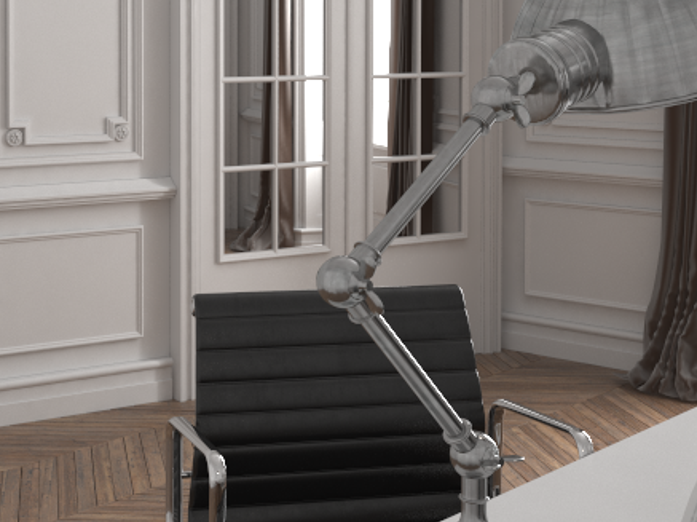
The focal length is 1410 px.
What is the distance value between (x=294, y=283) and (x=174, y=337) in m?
0.54

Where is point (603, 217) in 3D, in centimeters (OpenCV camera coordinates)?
(102, -18, 589)

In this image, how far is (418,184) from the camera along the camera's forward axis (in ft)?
3.25

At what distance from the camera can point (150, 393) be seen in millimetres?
5201

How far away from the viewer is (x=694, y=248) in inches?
219

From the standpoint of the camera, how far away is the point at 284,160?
540 cm

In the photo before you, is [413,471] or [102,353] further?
[102,353]

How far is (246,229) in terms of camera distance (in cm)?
533

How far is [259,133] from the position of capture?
5308 millimetres

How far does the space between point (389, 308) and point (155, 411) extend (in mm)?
2800

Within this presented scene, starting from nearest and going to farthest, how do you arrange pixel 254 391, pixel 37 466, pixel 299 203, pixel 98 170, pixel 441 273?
pixel 254 391
pixel 37 466
pixel 98 170
pixel 299 203
pixel 441 273

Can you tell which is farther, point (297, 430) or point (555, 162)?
point (555, 162)

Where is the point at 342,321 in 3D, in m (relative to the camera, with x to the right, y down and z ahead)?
(-0.01, 0.10, 2.41)

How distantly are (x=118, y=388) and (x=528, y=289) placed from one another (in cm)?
191

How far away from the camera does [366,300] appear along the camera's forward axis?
0.94 meters

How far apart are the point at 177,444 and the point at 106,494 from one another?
196 centimetres

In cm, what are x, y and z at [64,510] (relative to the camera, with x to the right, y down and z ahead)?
(-81, 70, 406)

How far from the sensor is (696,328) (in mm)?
5529

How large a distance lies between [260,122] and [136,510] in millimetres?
1750

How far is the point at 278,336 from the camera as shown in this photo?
7.80ft

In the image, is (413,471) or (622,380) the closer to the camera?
(413,471)

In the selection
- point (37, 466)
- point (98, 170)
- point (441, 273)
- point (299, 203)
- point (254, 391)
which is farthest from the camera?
point (441, 273)

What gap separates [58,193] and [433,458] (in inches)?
107
